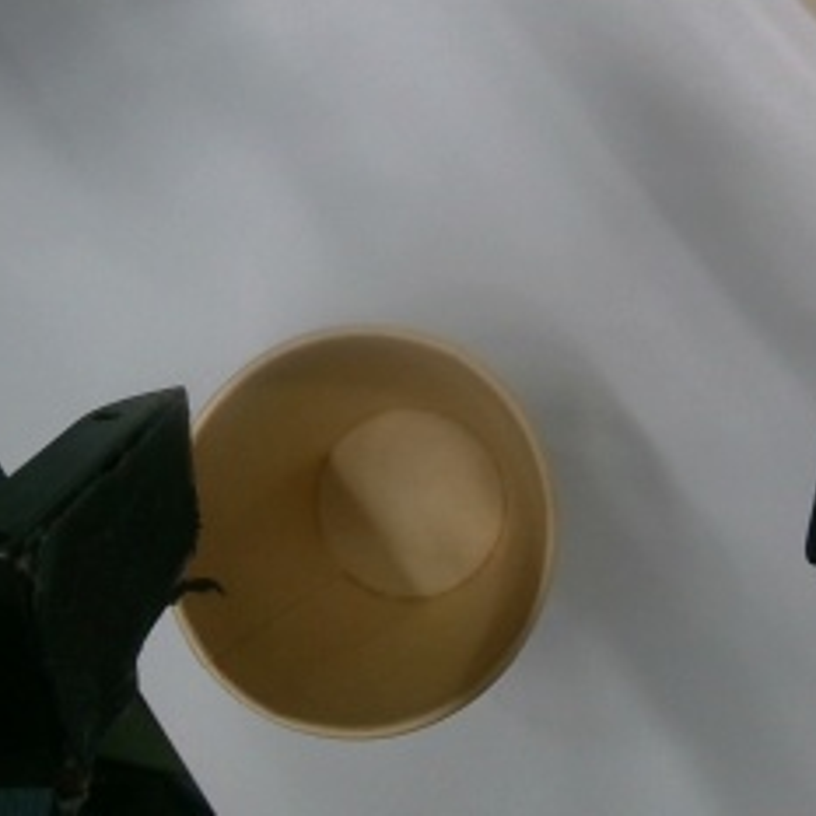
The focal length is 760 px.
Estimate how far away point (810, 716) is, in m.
0.202
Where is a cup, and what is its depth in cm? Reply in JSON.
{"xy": [372, 478], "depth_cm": 21.8}
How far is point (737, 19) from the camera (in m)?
0.219
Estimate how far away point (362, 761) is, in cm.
21.5
